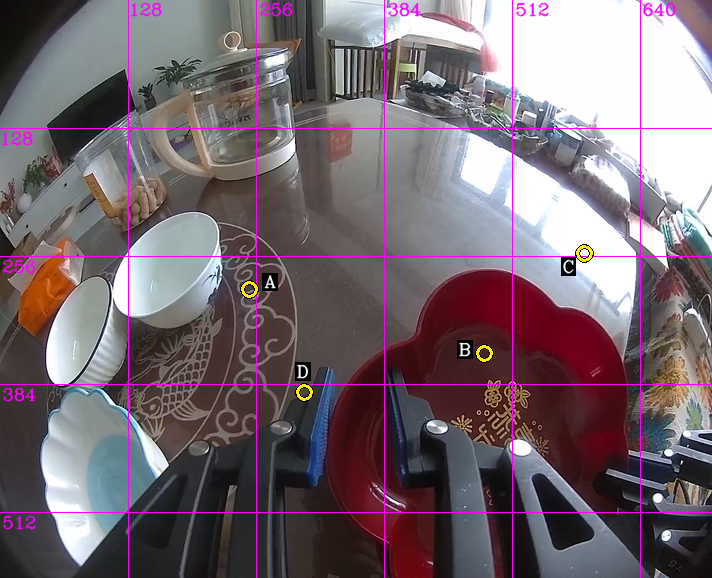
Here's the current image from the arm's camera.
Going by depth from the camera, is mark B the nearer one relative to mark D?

yes

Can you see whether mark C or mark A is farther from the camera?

mark C

